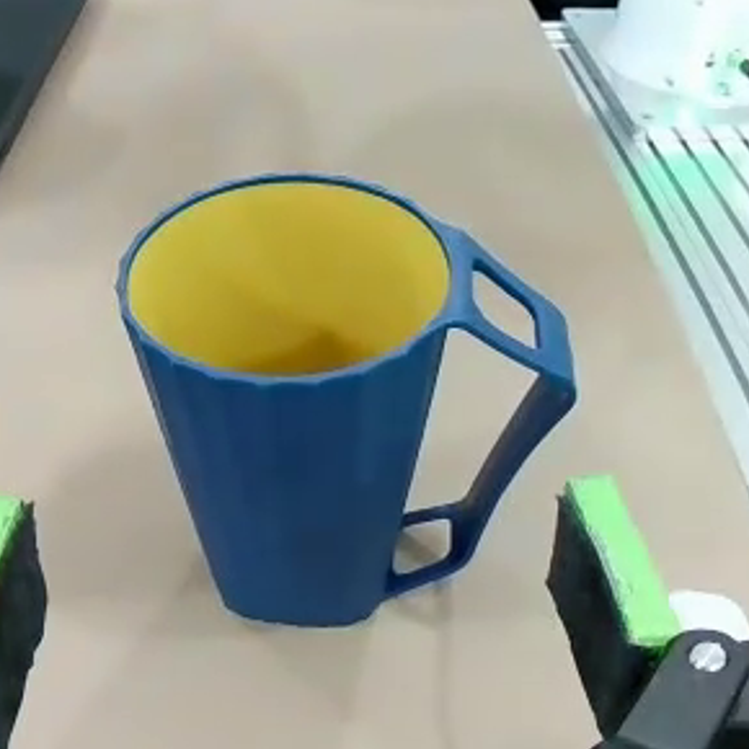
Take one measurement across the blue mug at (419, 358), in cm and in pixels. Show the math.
Physical size ≈ 9.9 cm
Edge pixels: (168, 446), (558, 310)
Apparent size = √((558 − 168)² + (446 − 310)²) = 413 px
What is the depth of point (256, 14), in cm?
62.3
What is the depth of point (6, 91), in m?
0.540
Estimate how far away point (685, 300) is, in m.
0.584
